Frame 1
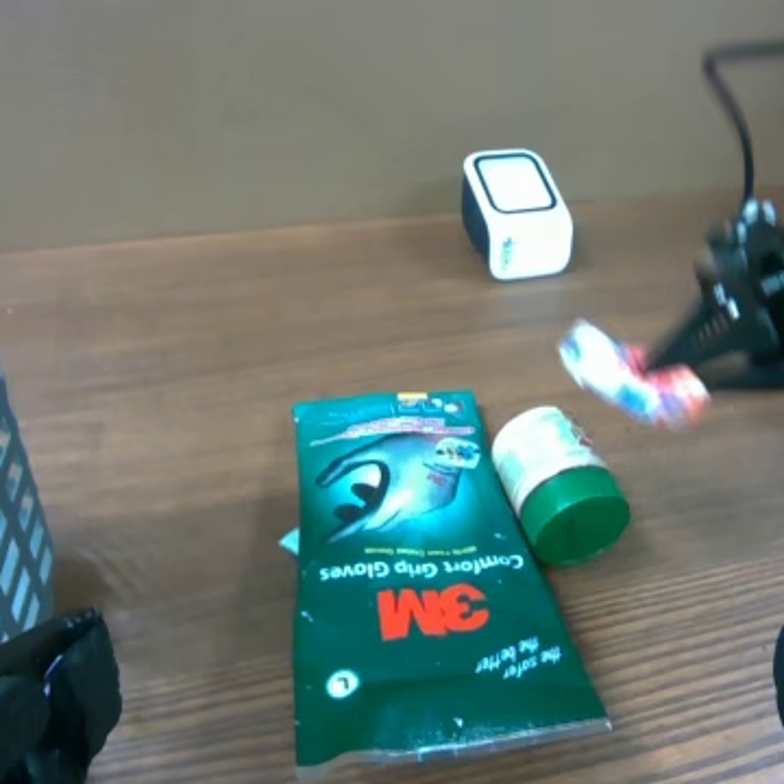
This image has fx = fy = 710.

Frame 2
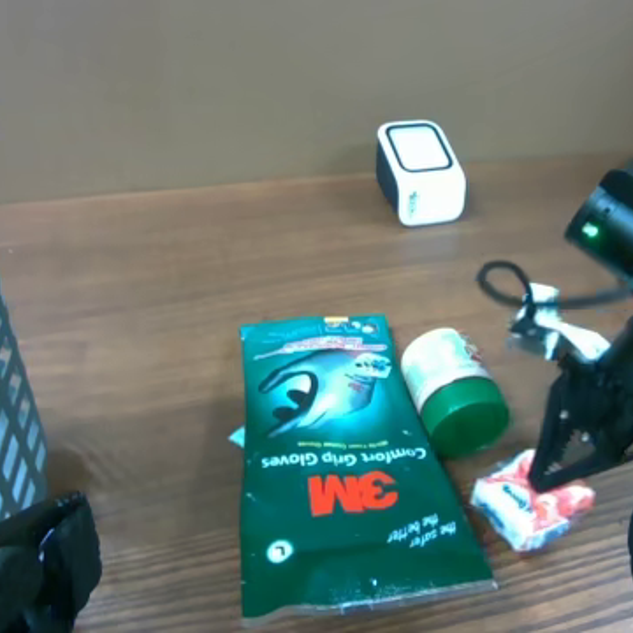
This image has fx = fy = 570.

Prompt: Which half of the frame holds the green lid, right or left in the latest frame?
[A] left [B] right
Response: [B] right

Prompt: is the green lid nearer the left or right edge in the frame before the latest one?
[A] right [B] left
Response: [A] right

